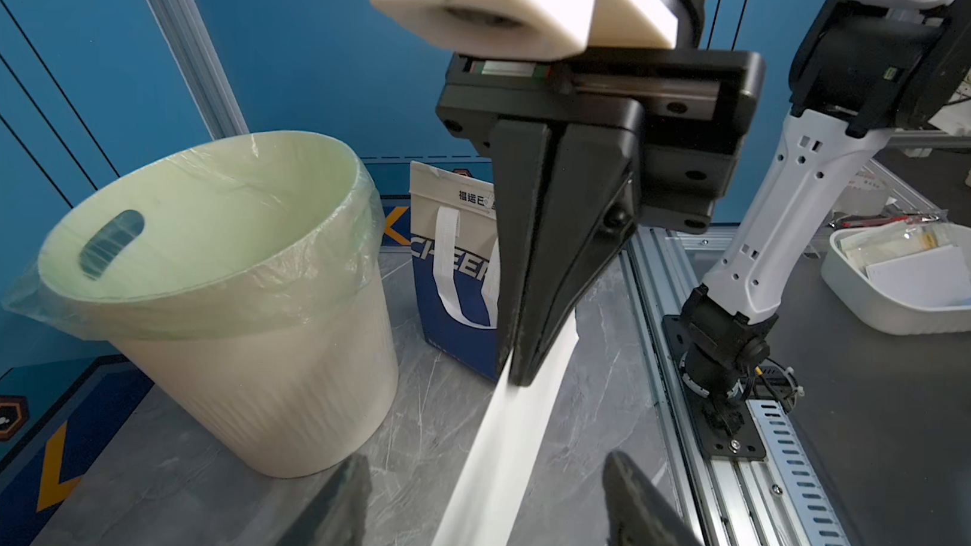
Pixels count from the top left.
**Question:** The cream bin @ (275, 391): nearer than 70 centimeters to the end effector's fingertips?
**Answer:** Yes

